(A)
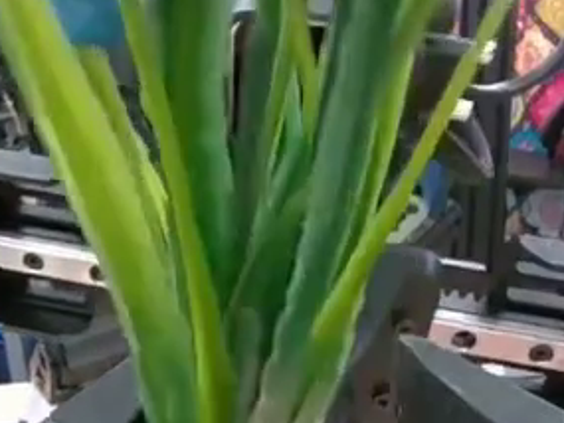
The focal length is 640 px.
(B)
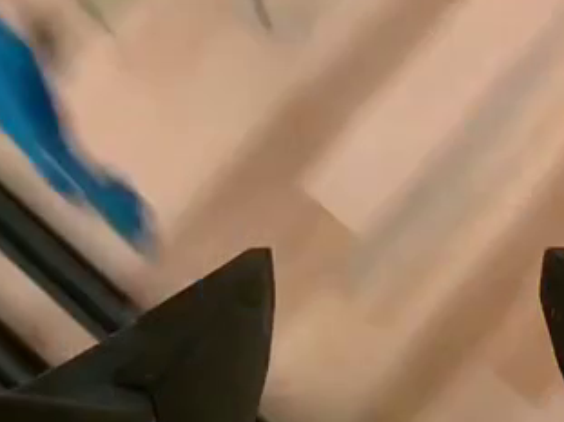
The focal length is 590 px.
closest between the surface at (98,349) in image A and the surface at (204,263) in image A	the surface at (204,263) in image A
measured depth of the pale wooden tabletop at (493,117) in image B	12.4 inches
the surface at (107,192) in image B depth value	13.4 inches
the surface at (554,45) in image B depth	12.2 inches
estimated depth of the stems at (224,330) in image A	3.0 inches
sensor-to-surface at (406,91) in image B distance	12.6 inches
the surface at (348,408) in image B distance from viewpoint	12.8 inches
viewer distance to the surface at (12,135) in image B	13.7 inches
